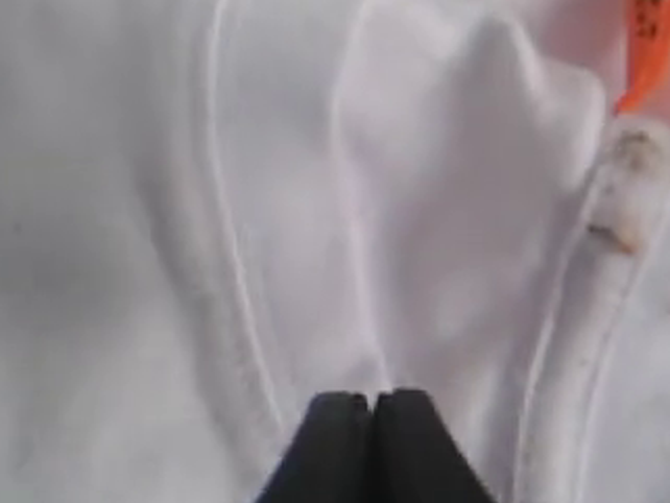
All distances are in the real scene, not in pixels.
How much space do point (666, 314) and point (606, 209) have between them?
0.061 feet

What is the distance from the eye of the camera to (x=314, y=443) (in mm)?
103

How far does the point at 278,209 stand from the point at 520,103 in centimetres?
4.4

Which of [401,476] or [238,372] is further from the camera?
[238,372]

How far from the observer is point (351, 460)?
3.92 inches

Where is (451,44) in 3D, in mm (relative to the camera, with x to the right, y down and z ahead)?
(19, -34, 168)

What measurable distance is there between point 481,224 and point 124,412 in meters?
0.068

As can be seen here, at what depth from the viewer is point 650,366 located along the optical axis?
161mm

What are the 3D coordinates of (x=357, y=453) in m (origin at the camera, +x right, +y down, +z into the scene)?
(0.002, 0.020, 0.101)

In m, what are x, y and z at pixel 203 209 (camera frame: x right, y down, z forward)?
(-0.022, -0.007, 0.173)

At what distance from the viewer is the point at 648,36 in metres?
0.159

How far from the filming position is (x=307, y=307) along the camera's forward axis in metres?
0.173

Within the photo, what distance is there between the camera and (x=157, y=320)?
17.7 centimetres

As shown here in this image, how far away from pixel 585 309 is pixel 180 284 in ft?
0.219

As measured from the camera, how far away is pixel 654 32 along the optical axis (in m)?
0.159

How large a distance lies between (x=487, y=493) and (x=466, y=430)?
0.072m

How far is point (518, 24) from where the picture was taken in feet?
0.546

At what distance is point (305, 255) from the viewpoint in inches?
6.79

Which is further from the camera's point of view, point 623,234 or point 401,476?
point 623,234
